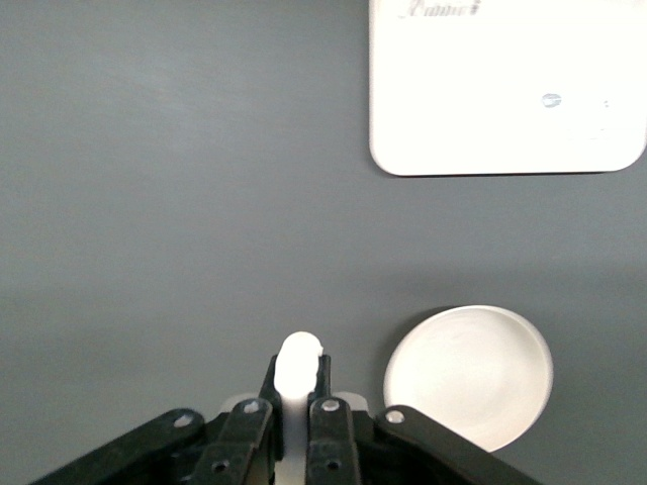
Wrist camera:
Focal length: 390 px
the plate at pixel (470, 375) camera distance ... 48.3 centimeters
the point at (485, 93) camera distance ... 42.6 centimeters
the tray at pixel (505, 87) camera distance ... 42.6 centimeters
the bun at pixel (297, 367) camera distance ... 14.2 centimeters
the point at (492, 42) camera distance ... 41.7 centimeters
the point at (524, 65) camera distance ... 42.2 centimeters
